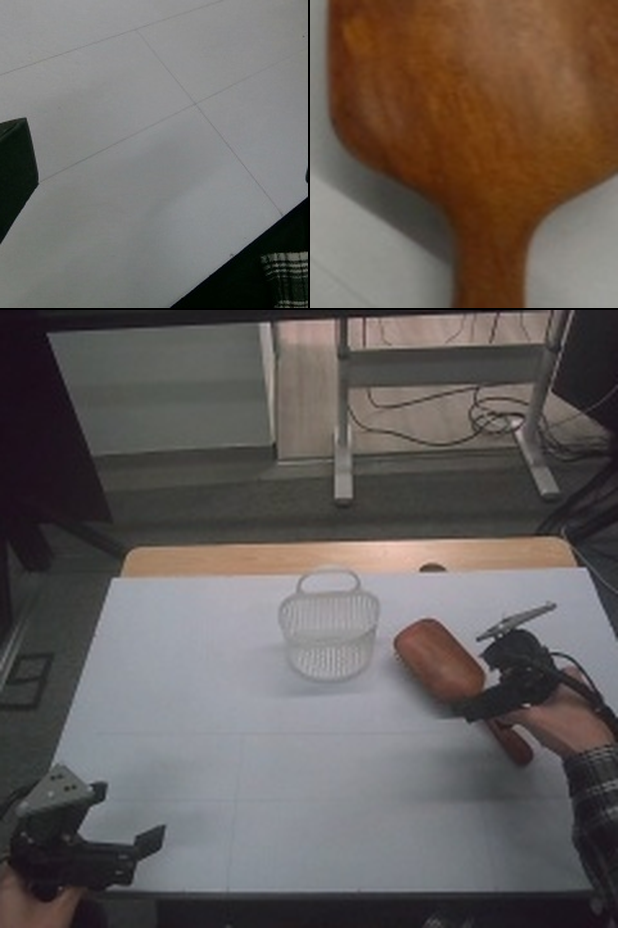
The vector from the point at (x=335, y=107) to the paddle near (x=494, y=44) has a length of 4.0 centimetres.
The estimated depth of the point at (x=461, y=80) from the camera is 13.8 centimetres.
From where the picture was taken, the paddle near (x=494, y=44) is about 14.0 centimetres away.
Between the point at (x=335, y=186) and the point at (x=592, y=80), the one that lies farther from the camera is the point at (x=335, y=186).
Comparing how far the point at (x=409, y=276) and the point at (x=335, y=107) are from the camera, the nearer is the point at (x=335, y=107).
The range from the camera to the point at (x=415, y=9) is 14.0 centimetres.
